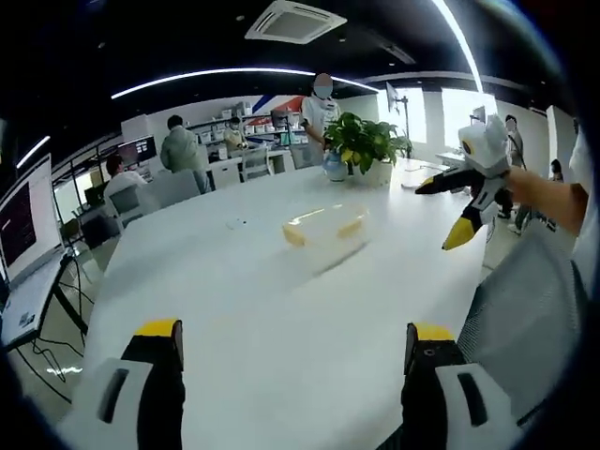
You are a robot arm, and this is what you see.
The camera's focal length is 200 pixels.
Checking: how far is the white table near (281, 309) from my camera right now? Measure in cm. 28.6
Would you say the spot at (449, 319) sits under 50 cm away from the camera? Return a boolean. True
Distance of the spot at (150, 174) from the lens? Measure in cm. 262.8
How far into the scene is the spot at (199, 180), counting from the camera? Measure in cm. 232.9
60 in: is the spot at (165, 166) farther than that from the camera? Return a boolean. True
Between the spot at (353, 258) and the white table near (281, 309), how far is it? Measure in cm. 18.1
